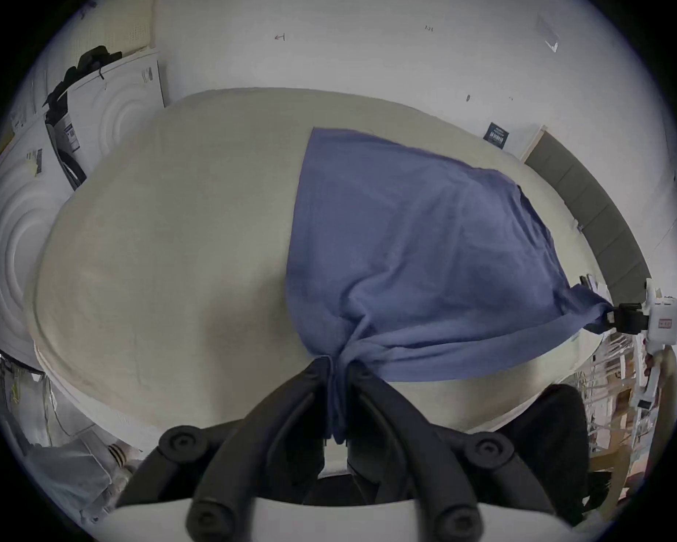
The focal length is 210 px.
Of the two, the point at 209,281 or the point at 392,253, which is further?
the point at 392,253

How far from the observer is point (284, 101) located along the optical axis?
54.0 centimetres

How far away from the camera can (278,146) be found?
339 millimetres

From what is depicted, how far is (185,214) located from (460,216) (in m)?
0.431

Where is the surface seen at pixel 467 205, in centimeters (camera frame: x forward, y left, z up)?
(33.2, -24.2, 12.4)

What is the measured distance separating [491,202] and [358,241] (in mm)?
358

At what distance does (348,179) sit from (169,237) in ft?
0.900

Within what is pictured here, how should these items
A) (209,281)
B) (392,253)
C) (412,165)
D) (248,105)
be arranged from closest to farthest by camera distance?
(209,281) → (392,253) → (412,165) → (248,105)

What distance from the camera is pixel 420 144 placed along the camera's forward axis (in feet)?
1.526

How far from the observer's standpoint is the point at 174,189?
9.99 inches

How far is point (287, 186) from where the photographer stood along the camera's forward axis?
283mm

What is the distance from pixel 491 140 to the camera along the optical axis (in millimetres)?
894

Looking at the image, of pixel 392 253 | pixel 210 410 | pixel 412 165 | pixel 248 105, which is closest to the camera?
pixel 210 410

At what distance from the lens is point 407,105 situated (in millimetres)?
811

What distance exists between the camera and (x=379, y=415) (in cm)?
6.3

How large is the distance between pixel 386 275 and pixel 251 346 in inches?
6.38

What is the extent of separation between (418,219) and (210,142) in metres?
0.440

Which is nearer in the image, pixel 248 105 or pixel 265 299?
pixel 265 299

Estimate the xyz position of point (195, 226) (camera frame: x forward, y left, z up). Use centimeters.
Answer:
(22.8, 18.7, 5.9)

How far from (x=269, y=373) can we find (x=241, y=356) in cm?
3.3

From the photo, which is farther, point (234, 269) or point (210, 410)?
point (234, 269)

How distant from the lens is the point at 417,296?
0.227m

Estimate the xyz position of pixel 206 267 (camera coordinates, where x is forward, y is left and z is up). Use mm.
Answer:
(208, 152, 5)
